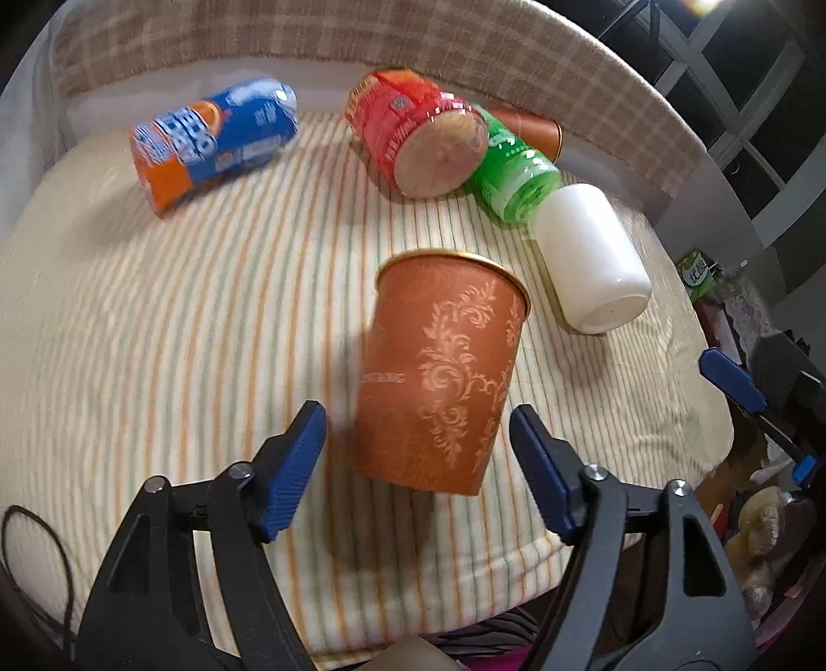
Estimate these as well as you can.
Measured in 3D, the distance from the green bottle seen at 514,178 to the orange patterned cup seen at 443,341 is 0.169 metres.
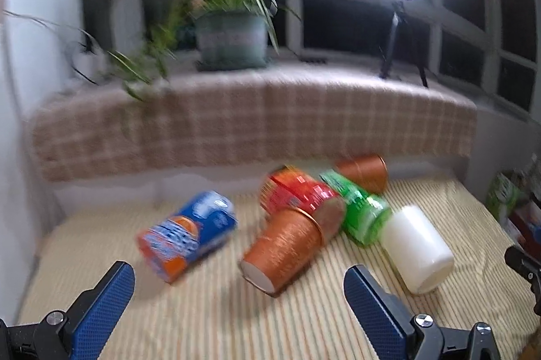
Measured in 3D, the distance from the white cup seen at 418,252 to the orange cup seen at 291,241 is 0.155 metres.
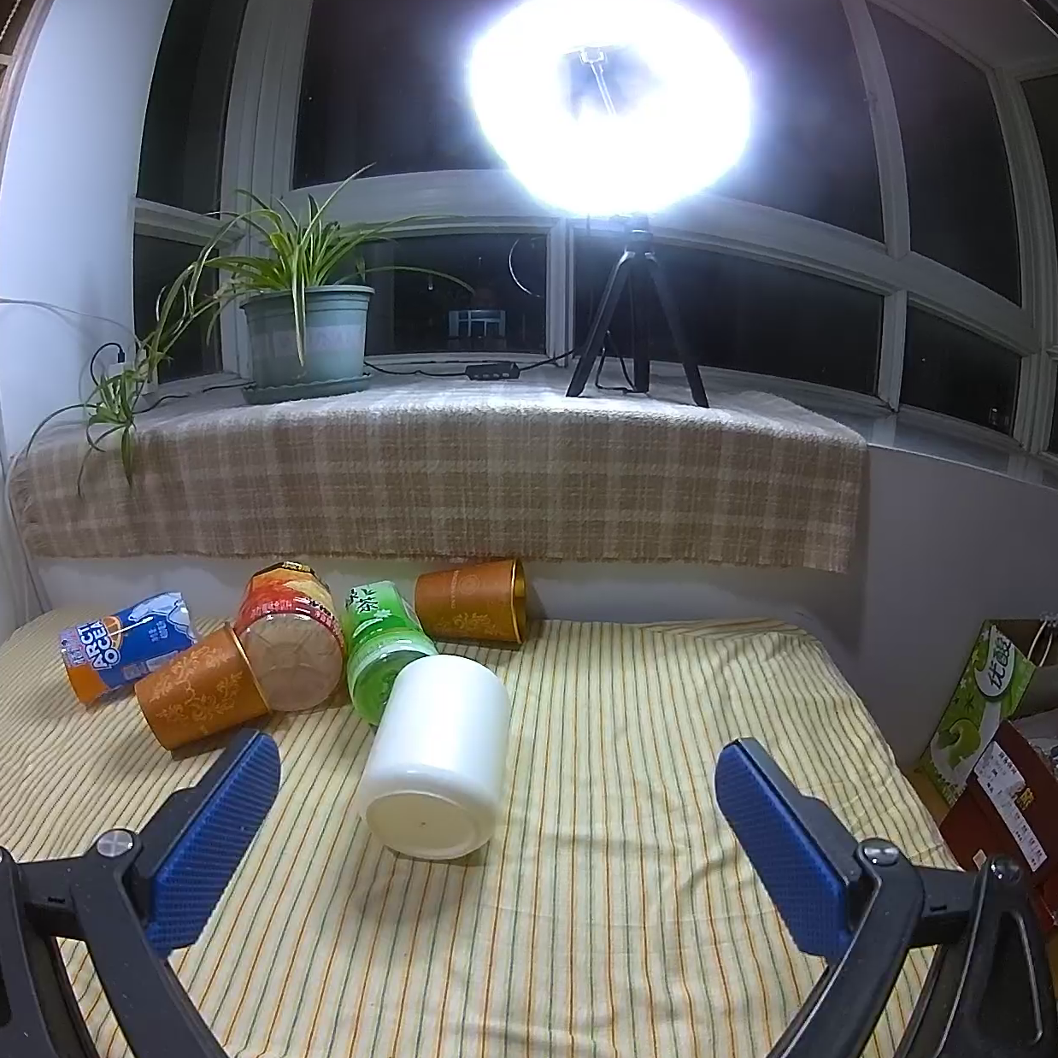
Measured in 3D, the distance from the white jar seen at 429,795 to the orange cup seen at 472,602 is 0.210 metres.
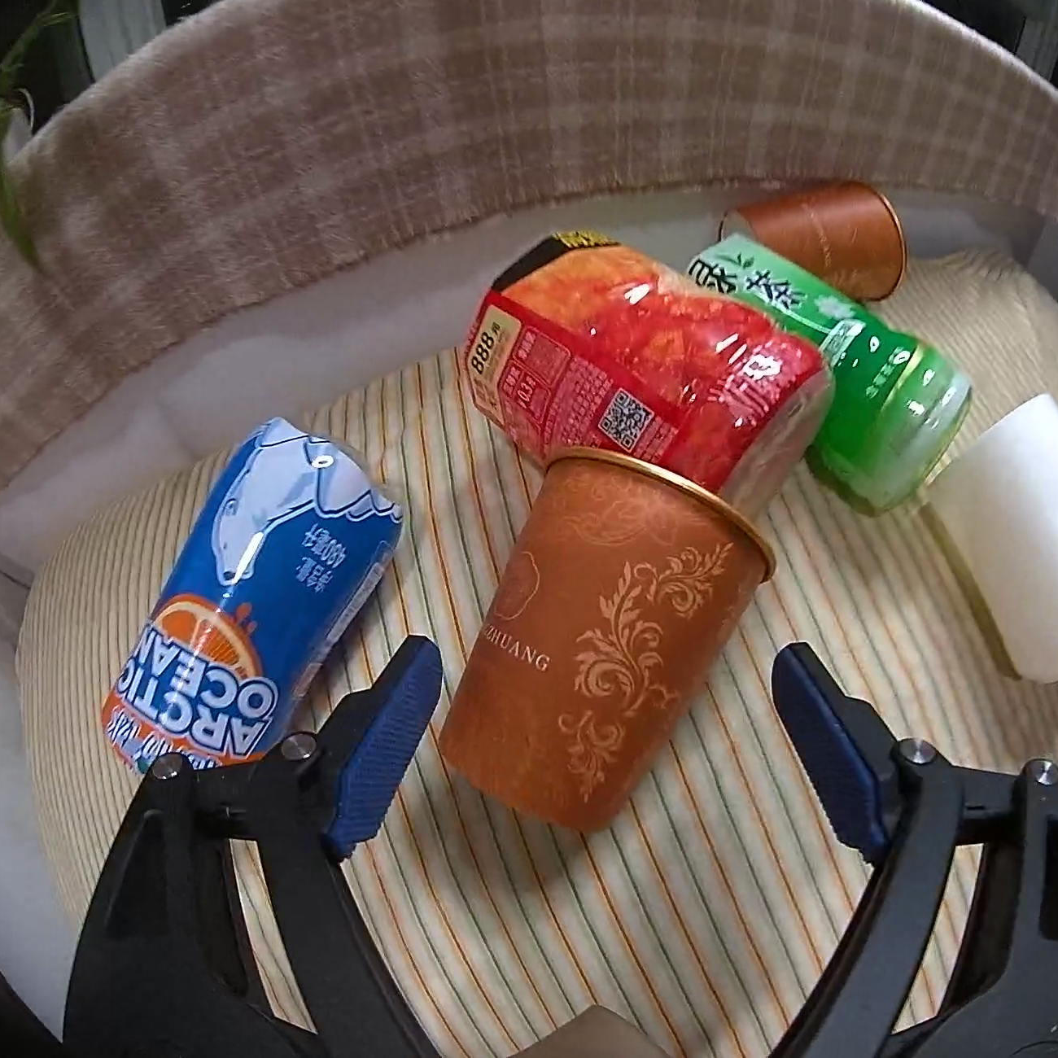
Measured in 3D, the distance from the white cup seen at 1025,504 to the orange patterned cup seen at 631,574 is 0.144 metres.
